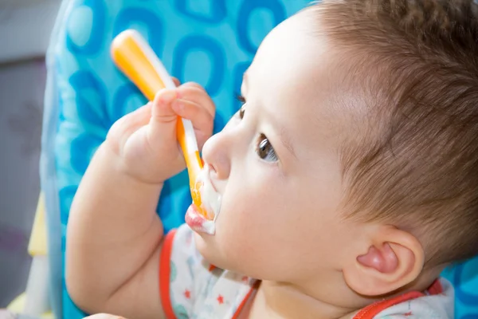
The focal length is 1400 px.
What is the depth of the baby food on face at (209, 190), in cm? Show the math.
Opposite edges: (204, 165), (214, 220)
Physical size ≈ 3.0 cm
Size in pixels = √((214 − 204)² + (220 − 165)²) = 56 px
Depth = focal length × physical size ÷ size in pixels = 1400 × 3.0 ÷ 56 = 75.0 cm
